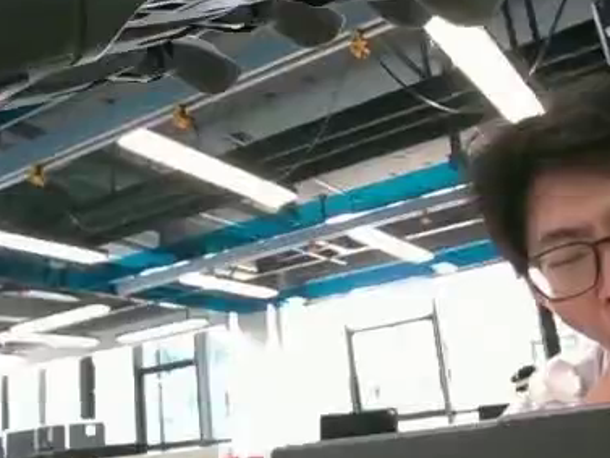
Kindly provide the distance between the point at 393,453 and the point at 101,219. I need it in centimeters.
459.8 cm
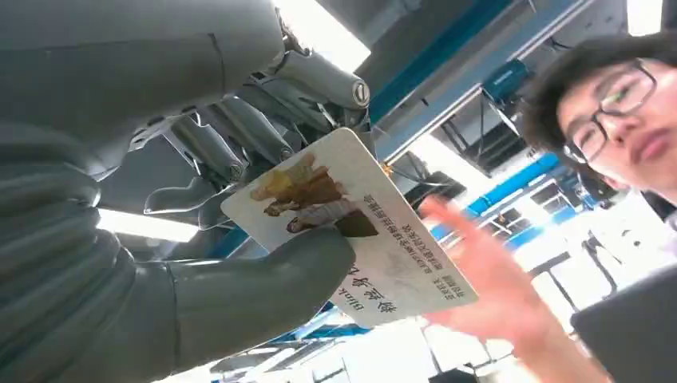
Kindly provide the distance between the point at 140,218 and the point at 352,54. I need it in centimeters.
174.8 cm
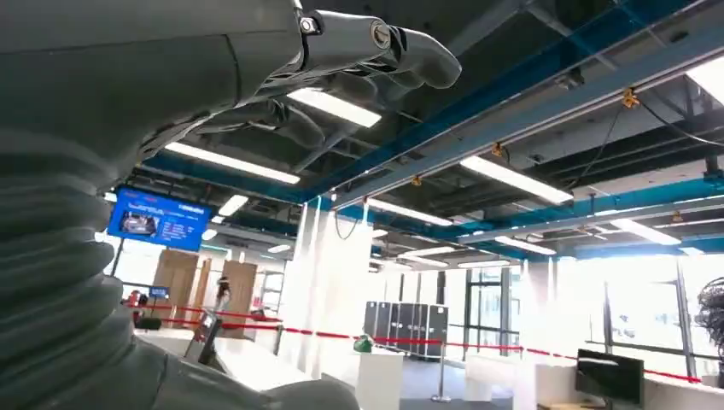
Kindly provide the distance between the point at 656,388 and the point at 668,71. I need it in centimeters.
176.6 cm
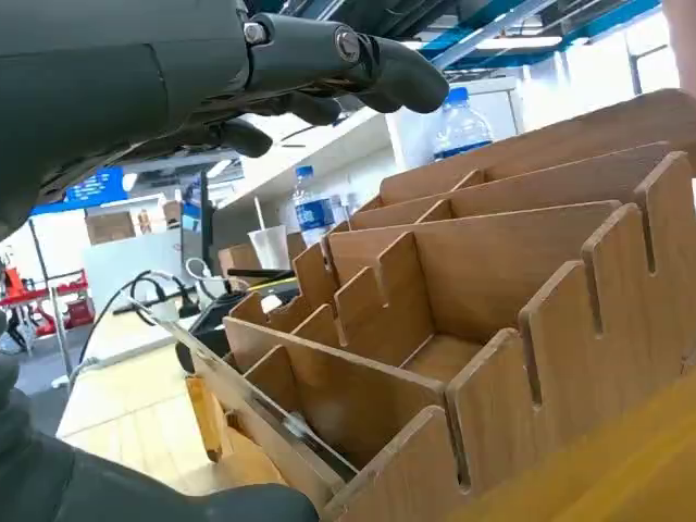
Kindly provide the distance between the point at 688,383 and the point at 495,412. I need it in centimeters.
7.0 cm
